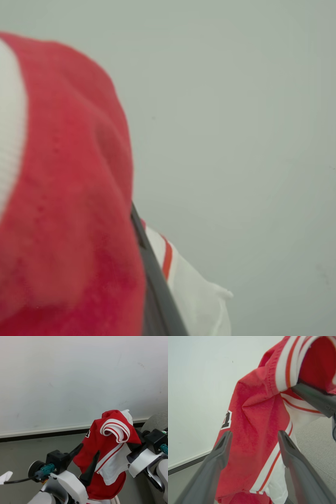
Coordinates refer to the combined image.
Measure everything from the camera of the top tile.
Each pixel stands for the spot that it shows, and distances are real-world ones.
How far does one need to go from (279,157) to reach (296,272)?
206 millimetres

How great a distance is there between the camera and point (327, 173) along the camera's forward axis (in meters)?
0.53

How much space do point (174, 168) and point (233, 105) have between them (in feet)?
0.49

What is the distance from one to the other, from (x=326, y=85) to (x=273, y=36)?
0.11 metres

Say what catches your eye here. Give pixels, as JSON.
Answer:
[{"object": "clothing", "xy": [13, 215]}]

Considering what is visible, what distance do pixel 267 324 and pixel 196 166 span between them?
1.075 feet

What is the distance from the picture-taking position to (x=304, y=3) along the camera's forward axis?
0.51 m

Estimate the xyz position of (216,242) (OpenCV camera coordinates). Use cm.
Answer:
(8.9, 13.9, 57.8)

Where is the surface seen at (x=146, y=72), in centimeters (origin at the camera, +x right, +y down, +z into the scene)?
(-4.3, -18.0, 56.8)

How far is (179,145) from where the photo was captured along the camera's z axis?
0.57 m

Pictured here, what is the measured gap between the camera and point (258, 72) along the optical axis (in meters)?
0.54

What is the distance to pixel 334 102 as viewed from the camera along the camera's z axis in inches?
20.30

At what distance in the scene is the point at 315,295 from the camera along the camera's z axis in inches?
21.86

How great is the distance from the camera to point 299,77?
52.6cm

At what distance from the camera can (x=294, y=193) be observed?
0.55 metres
